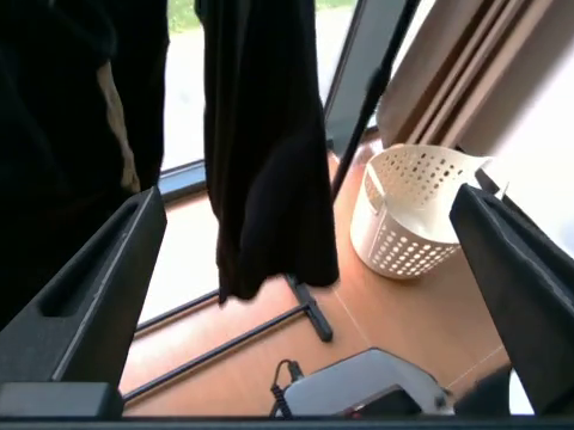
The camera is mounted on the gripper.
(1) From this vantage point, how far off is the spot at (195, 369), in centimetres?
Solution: Approx. 109.1cm.
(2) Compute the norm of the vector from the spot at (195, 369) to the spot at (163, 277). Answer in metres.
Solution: Approx. 0.305m.
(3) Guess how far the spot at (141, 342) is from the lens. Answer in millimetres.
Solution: Approx. 1100mm.
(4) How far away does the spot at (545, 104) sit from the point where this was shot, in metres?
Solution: Approx. 1.303m.
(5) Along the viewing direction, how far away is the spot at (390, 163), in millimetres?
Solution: Approx. 1323mm.
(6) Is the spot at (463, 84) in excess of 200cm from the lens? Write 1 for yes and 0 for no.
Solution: 0
